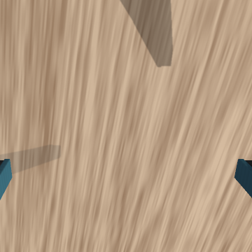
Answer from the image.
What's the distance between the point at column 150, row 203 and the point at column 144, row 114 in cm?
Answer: 6.4
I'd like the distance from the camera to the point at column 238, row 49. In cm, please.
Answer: 15.4
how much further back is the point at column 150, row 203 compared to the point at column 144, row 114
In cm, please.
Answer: 2.5
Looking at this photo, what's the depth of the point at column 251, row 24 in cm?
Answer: 15.0
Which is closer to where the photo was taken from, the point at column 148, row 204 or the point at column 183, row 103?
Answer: point at column 183, row 103
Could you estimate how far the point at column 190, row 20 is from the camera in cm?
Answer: 14.6
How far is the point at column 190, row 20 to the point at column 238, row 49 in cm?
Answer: 3.0
